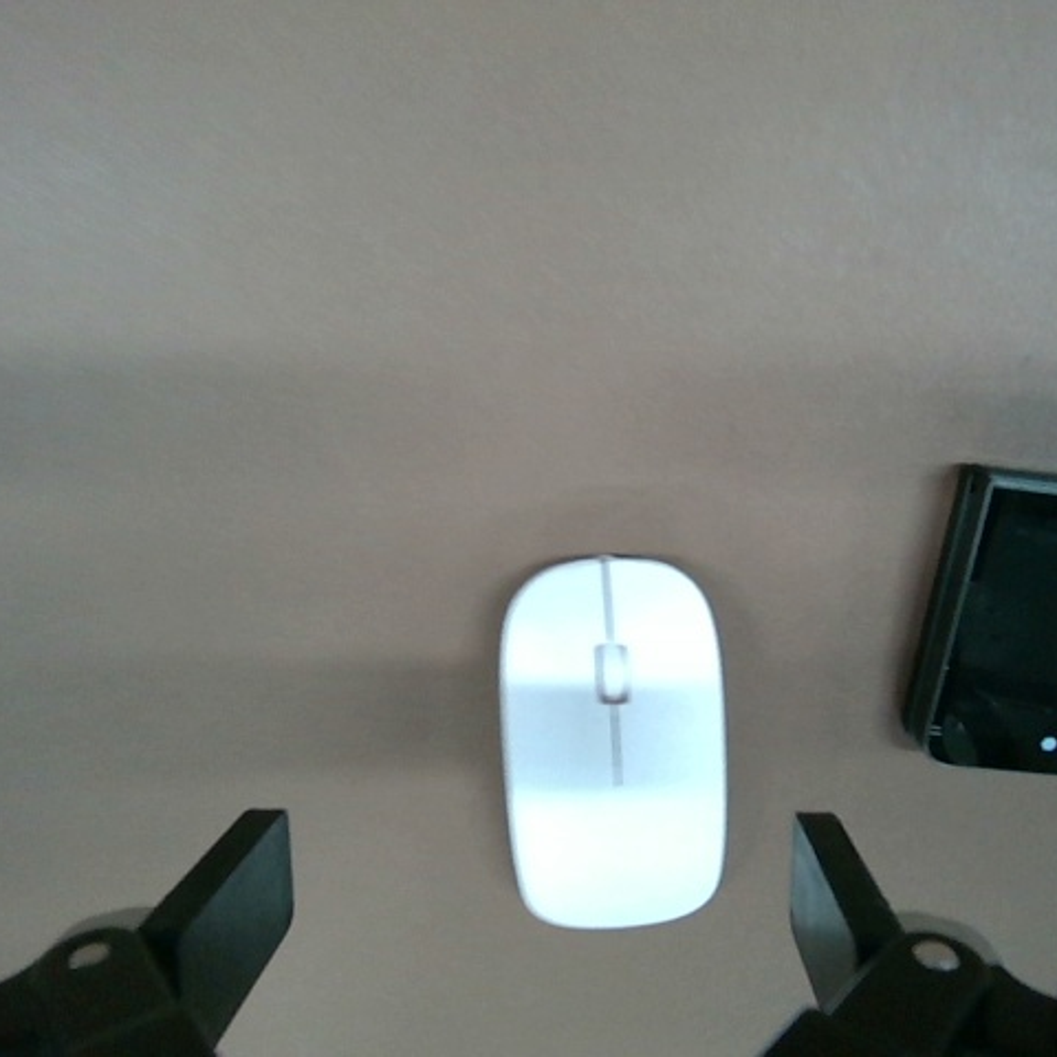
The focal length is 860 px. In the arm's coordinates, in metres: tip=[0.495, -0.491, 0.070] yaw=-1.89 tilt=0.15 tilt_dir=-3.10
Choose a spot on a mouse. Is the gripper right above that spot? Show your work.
Mouse: at (611, 639)
Spot straight below the gripper: (543, 738)
Offset right in the image ~ 0.017 m
Offset up in the image ~ 0.025 m
Image right, in the arm's axes = (cos(yaw), sin(yaw)) = (cos(-1.89), sin(-1.89)) = (-0.314, -0.949)
Image up, in the arm's axes = (-sin(yaw), cos(yaw)) = (0.949, -0.314)
Move = offset right * image right + offset up * image up = 0.017 * (-0.314, -0.949) + 0.025 * (0.949, -0.314) = (0.018, -0.024) m
New position = tip + move = (0.495, -0.491) + (0.018, -0.024) = (0.513, -0.515) m
Distance to move = sqrt(0.018**2 + (-0.024)**2) = 0.030 m
Lined up (within 0.02 m)? 0.030 >= 0.02, so no
